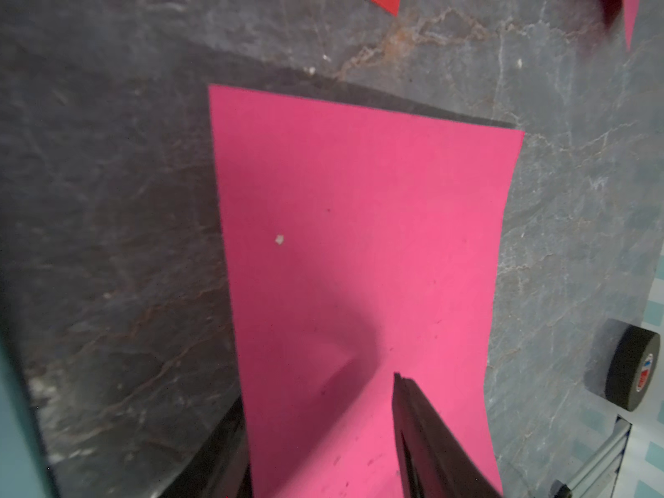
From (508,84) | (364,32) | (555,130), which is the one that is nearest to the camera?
(364,32)

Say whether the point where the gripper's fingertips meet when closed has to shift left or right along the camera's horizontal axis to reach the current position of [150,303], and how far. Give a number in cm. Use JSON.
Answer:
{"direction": "left", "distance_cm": 4.7}

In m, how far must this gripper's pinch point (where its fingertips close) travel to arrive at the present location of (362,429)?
0.04

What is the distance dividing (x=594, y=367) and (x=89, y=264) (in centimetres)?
40.5

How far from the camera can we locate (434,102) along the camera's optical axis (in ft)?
0.36

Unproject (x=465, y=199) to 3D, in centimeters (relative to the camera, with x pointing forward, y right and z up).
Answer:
(13.0, 6.2, 2.1)

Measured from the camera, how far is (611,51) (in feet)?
0.59

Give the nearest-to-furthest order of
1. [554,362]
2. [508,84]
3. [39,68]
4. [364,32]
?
[39,68] < [364,32] < [508,84] < [554,362]

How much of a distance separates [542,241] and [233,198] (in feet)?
0.62

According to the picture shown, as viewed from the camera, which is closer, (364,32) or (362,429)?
(364,32)

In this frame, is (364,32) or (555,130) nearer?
(364,32)

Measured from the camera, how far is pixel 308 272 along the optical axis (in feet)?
0.31

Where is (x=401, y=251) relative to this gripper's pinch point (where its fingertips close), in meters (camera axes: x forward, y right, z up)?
(0.018, 0.031, 0.047)

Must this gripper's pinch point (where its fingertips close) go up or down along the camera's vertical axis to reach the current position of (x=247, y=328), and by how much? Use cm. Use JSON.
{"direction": "up", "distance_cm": 2.4}

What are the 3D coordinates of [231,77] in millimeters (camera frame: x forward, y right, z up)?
(73, -27, 43)

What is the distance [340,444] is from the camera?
11.8 centimetres

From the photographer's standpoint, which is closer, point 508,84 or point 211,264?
point 211,264

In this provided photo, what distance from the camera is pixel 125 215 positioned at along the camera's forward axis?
6.7 cm

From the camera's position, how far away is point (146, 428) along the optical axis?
0.08 meters

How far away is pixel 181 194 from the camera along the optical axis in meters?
0.07

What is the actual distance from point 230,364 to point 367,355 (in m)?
0.06

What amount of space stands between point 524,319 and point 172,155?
0.21 metres

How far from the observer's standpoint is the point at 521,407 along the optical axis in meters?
0.21

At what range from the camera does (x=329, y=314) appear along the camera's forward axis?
10.3 cm

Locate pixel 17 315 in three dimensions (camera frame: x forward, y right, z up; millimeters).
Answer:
(60, -70, -14)

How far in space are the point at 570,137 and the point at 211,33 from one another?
0.21 metres

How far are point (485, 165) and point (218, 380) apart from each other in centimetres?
14.1
